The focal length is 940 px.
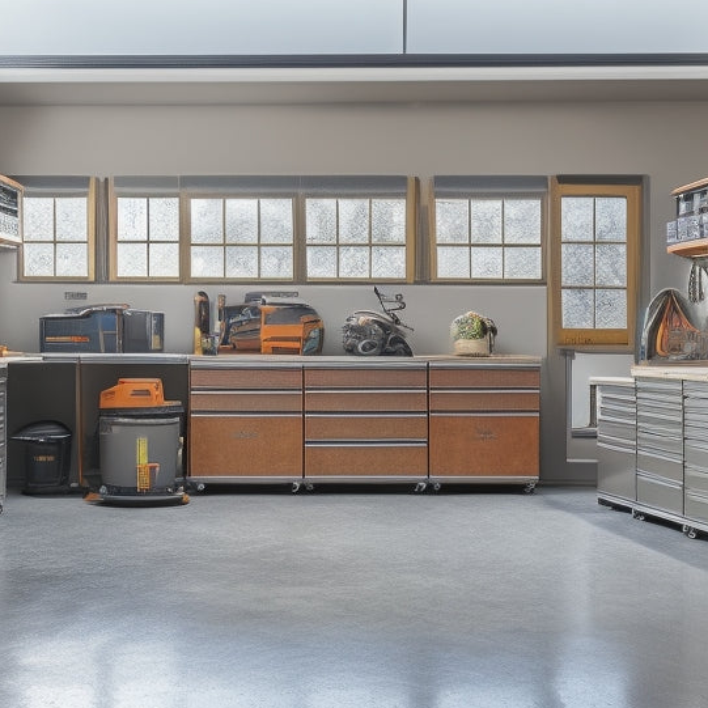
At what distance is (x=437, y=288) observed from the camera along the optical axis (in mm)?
7796

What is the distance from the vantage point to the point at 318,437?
713 cm

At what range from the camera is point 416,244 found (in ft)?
25.6

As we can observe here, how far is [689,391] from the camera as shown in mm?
5706

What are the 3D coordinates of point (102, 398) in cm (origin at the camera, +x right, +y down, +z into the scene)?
(-178, 31, 663)

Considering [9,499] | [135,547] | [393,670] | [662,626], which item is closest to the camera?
[393,670]

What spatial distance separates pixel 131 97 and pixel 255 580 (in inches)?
182

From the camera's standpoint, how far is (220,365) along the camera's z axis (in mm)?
7067

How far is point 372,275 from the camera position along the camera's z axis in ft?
25.6

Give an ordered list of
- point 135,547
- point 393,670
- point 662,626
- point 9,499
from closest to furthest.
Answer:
point 393,670 < point 662,626 < point 135,547 < point 9,499

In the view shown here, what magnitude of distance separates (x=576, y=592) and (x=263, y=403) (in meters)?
3.39

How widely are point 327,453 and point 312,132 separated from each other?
2651 mm

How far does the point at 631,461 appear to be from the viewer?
6322mm

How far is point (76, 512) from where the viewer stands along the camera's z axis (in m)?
6.27

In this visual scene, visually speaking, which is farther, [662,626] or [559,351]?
[559,351]

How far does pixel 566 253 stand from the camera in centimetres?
785

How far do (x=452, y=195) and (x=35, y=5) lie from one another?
3.68 metres

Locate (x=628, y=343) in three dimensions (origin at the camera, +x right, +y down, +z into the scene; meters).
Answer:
(2.25, -0.09, 7.82)

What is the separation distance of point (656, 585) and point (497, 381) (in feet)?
9.86

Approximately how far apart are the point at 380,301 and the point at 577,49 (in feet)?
8.33

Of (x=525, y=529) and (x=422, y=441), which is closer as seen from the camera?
(x=525, y=529)

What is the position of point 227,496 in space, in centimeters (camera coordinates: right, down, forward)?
(-94, 106, 699)

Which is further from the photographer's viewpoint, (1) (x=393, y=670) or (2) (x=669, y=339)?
(2) (x=669, y=339)
